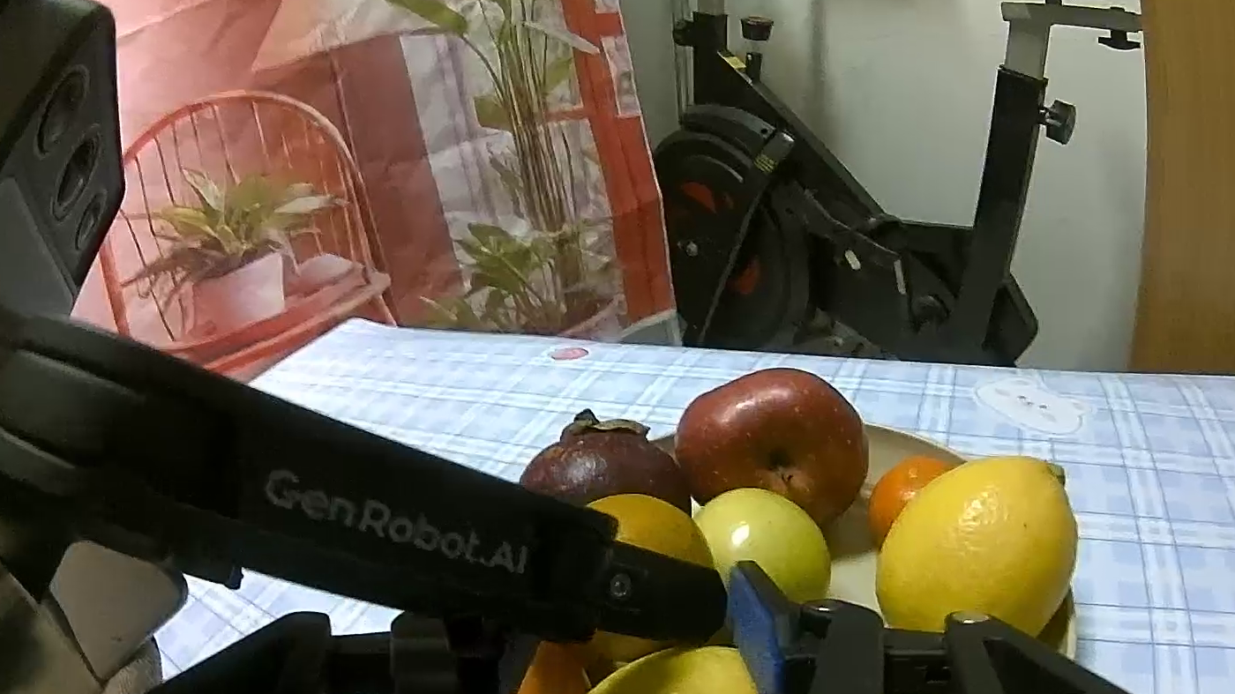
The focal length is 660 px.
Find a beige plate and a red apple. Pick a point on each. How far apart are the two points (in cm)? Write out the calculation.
Beige plate: at (852, 551), depth ≈ 22.5 cm
Red apple: at (779, 432), depth ≈ 21.7 cm
Offset in the image plane ≈ 5.3 cm
Depth offset = 22.5 - 21.7 = 0.8 cm
Distance = √(offset in the image plane² + depth offset²) = √(5.3² + 0.8²) = 5.4 cm
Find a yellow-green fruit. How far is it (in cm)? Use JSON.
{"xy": [984, 540], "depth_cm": 14.8}
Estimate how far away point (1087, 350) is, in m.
0.98
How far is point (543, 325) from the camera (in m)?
1.12
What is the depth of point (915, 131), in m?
1.09
